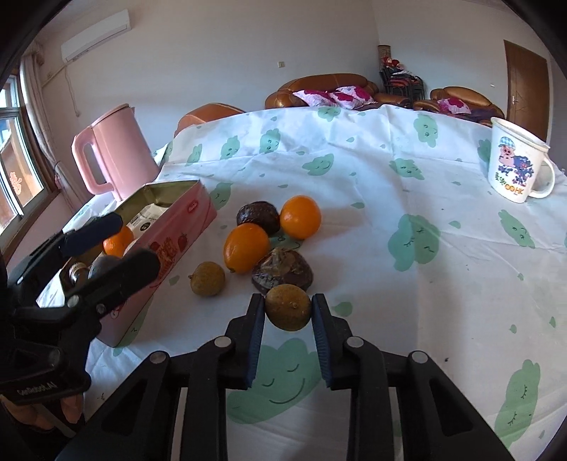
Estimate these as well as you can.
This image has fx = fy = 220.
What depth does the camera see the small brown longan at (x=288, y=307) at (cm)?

10.8

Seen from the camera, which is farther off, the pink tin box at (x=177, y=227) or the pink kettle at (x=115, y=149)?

pink kettle

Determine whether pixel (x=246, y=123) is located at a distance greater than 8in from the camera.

yes

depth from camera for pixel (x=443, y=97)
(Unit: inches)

85.4

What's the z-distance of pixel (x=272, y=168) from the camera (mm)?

307

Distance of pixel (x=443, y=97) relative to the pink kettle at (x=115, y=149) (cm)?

402.6

